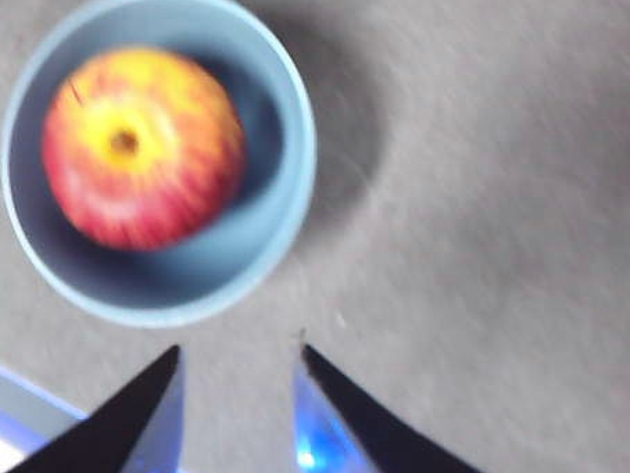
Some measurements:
Input: Give an estimate of the distance between the blue bowl near x=172, y=286 and the apple near x=142, y=131. Answer in centimetres.
Output: The distance of the blue bowl near x=172, y=286 from the apple near x=142, y=131 is about 6.5 cm.
Input: The apple — how wide is it in reality? Answer in centimetres.
Output: The real-world width of the apple is close to 7.3 cm.
Input: What's the z-distance of the blue bowl from the camera? Answer in centimetres.
Output: The blue bowl sits 25.0 cm from the camera.
